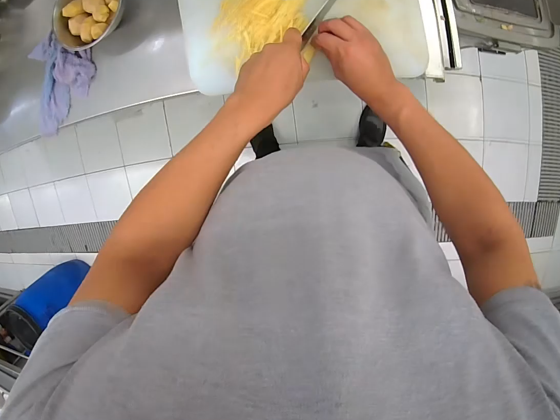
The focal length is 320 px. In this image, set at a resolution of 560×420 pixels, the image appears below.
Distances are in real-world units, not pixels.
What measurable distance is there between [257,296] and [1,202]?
2680mm

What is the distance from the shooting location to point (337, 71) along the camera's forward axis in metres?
0.42

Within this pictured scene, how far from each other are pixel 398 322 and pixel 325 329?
0.05 metres

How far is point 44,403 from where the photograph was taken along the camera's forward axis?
0.13 meters

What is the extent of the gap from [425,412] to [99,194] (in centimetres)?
191.1

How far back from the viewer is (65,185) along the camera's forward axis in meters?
1.67

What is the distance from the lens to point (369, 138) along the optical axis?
1.37 metres

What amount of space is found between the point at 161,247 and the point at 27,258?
268.9 centimetres

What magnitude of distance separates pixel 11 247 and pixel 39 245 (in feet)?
1.40

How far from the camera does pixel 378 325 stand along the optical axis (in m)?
0.17

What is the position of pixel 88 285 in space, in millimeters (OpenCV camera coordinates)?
(-206, 80, 288)

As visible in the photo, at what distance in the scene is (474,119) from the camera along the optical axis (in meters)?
1.24

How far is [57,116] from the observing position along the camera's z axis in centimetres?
55.8

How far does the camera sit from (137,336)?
0.583 ft

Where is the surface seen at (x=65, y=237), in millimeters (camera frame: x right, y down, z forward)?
(-1547, 175, 1886)

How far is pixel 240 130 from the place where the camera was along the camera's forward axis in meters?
0.36

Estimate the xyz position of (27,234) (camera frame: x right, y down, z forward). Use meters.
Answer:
(-1.979, 0.156, 1.883)
